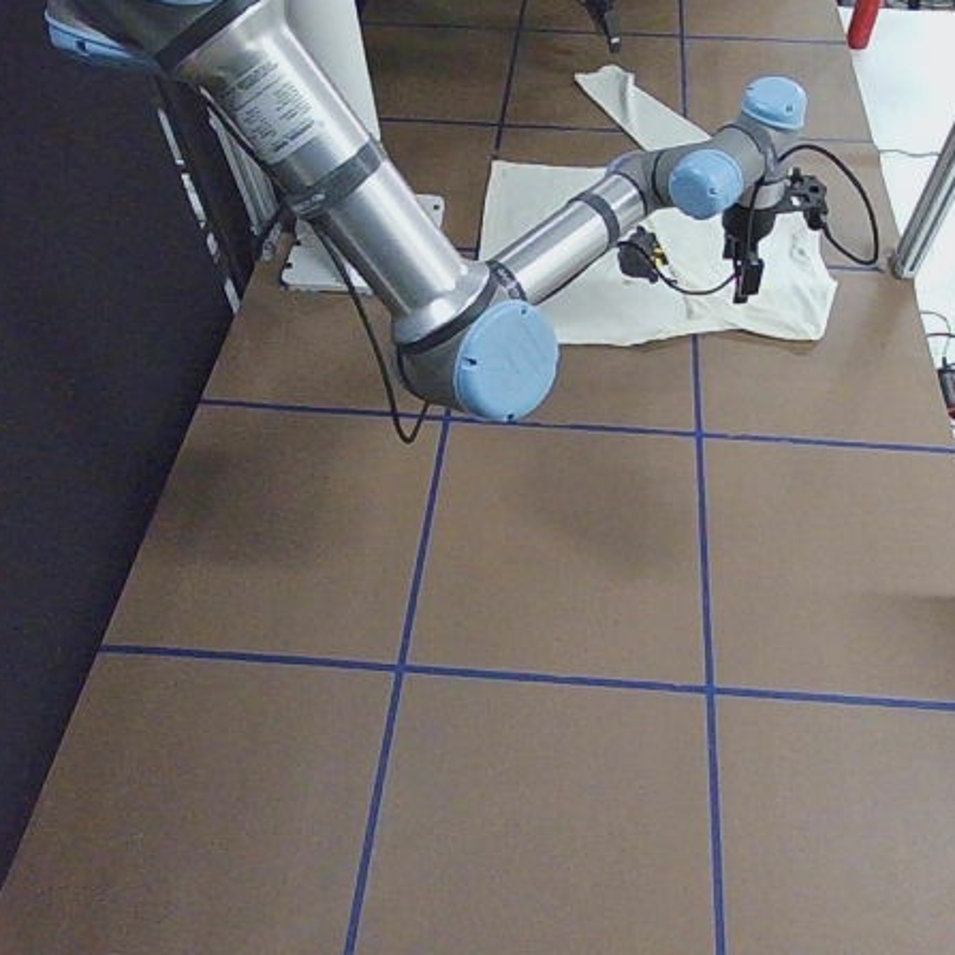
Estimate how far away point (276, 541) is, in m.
1.125
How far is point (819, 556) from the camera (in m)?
1.113
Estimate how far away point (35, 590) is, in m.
0.965
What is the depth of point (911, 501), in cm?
116.2
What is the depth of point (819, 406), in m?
1.266
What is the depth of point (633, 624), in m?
1.053
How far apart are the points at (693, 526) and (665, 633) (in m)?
0.169
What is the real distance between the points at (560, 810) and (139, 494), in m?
0.776
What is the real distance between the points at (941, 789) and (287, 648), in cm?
82.6
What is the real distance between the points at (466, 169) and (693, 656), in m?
1.090
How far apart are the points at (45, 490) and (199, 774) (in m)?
0.395
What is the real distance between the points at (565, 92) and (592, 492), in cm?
106.2
